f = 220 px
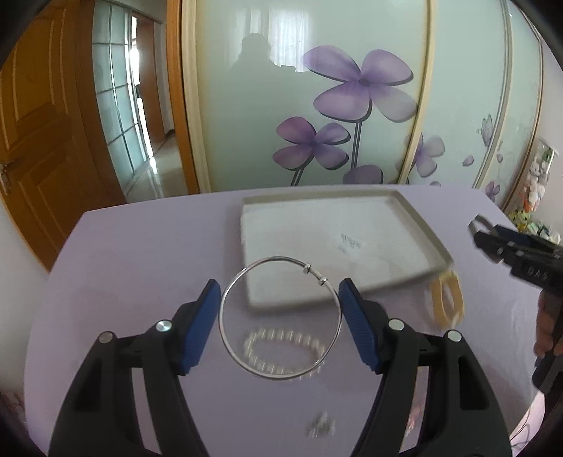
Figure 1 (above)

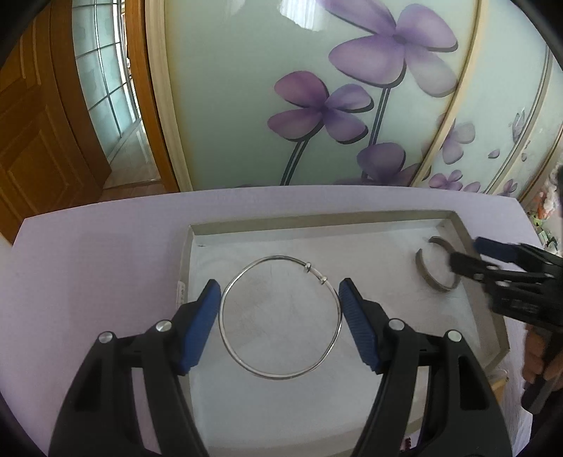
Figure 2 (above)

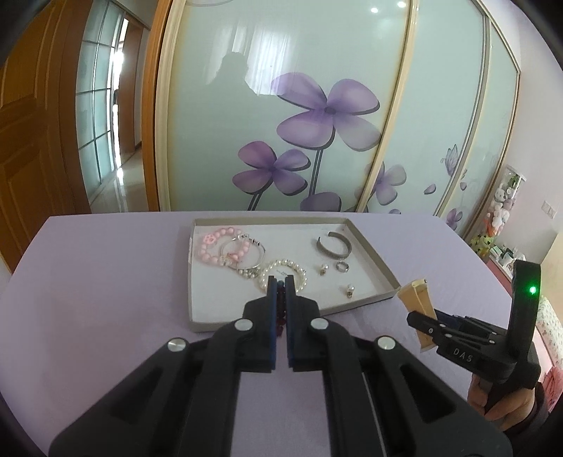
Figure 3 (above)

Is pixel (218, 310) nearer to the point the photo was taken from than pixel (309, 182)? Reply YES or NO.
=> YES.
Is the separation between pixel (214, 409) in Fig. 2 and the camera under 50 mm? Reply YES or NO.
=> NO.
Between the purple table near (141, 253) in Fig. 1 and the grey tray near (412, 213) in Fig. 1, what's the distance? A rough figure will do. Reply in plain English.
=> Looks like 463 mm.
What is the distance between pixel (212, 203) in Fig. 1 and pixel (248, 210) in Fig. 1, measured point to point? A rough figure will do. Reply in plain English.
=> My estimate is 81 mm.
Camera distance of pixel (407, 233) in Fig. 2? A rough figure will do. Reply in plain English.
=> Roughly 203 mm.
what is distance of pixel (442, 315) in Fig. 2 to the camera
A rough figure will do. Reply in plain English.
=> About 154 mm from the camera.
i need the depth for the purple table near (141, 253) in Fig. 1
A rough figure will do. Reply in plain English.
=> It's about 279 mm away.
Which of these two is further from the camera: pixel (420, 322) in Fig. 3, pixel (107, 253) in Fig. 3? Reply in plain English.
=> That would be pixel (107, 253) in Fig. 3.
